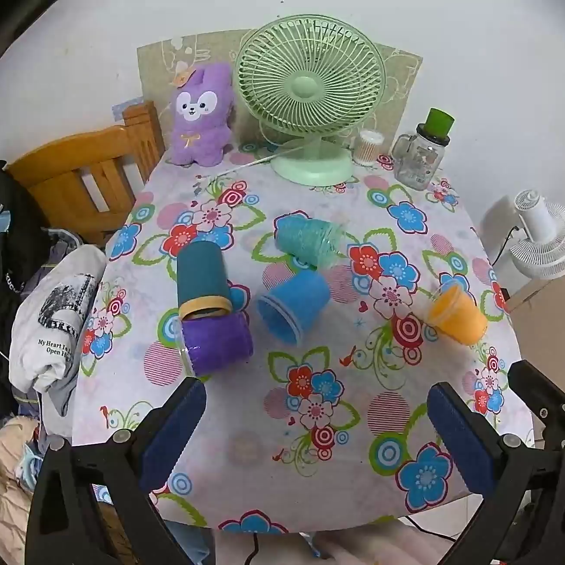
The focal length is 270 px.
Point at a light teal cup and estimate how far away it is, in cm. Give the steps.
Location: (310, 241)
Endpoints: (300, 263), (312, 218)
Apparent span = sqrt((312 - 300)^2 + (263 - 218)^2) = 47 px
Physical span ≈ 6.5 cm
Distance = focal length * physical span / apparent span = 270 * 6.5 / 47 = 37.3 cm
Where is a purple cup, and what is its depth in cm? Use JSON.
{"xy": [219, 343], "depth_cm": 26.3}
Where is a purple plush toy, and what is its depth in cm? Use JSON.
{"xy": [199, 115], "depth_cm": 38.5}
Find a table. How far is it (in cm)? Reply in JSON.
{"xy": [399, 487], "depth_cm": 26.0}
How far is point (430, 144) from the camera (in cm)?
42.8
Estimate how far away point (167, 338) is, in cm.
31.1
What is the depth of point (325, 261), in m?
0.397
